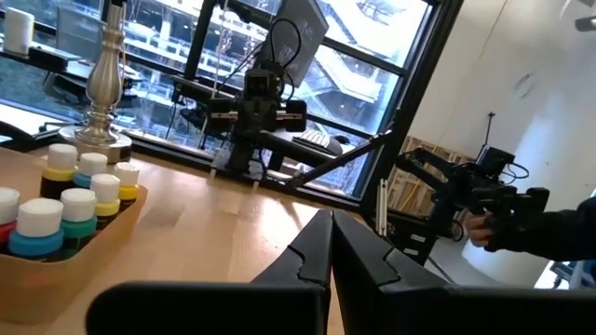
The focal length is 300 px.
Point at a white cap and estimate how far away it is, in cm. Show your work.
Location: (40, 210)
Endpoints: (39, 198), (39, 236)
Apparent size = 236 − 198 = 38 px
Actual size ≈ 3.1 cm
Distance from the camera = focal length × actual size ÷ apparent size = 300 × 3.1 ÷ 38 = 24.5 cm
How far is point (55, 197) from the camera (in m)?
0.356
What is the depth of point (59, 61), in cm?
163.3
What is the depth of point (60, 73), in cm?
163.3
